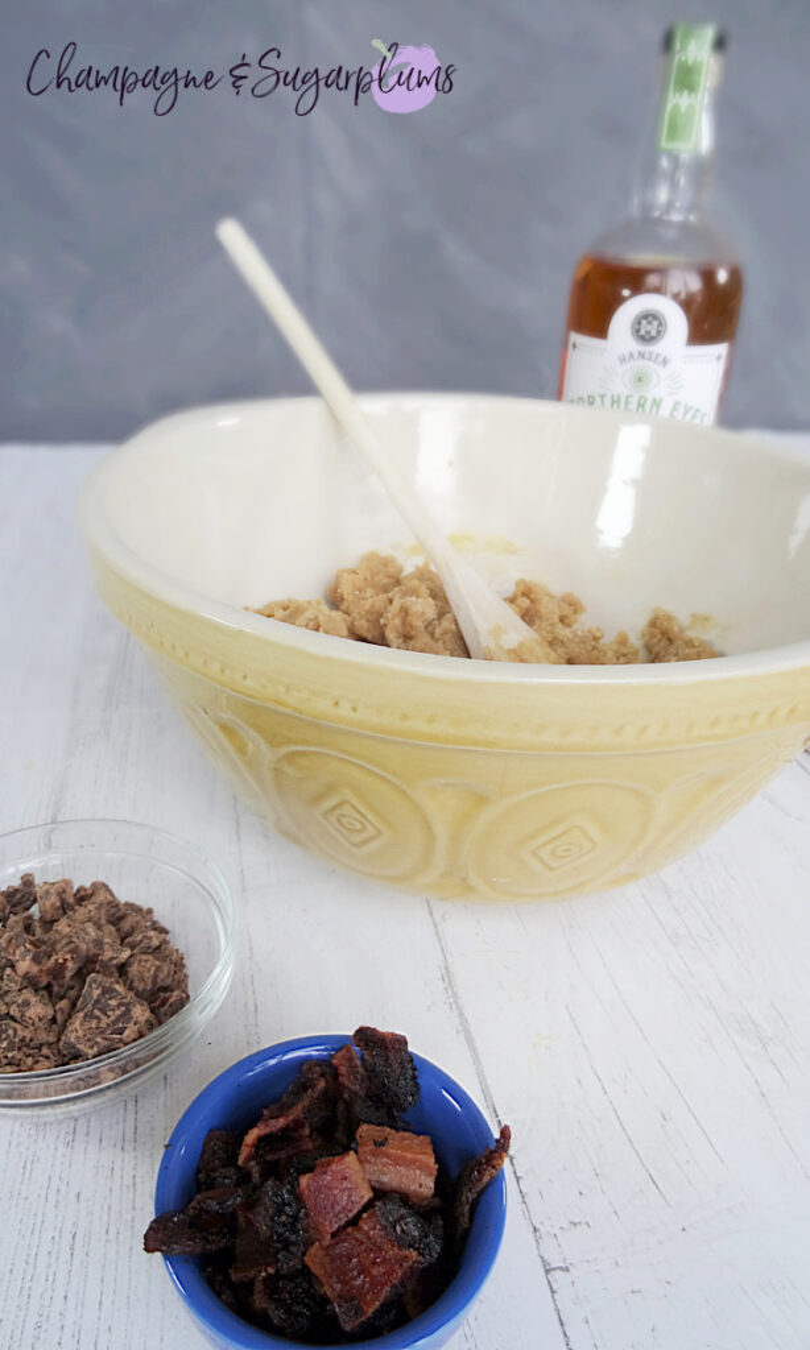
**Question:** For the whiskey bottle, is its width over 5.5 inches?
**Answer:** no

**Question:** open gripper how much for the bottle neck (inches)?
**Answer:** About 1.4 inches.

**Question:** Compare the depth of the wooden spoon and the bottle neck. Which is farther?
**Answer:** The bottle neck is deeper.

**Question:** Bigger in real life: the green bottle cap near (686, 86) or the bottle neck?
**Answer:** The bottle neck, I'd say.

